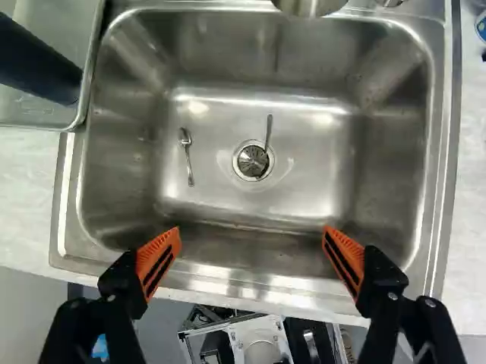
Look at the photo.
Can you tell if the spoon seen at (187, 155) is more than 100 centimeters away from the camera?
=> no
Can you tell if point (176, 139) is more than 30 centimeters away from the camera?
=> yes
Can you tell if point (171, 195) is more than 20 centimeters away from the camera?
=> yes
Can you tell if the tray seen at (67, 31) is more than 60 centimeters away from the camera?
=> no
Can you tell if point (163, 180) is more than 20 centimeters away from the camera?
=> yes
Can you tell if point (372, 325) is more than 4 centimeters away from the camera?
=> yes
